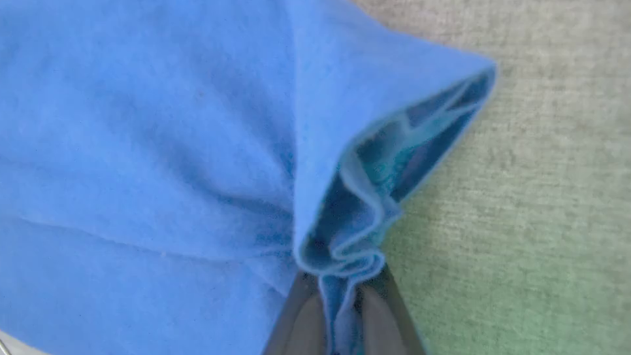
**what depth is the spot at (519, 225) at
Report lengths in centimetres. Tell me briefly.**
7.3 cm from the camera.

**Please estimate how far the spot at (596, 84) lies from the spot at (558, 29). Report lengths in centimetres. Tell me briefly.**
1.5 cm

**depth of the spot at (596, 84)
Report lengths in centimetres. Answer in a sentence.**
It's roughly 6.6 cm from the lens.

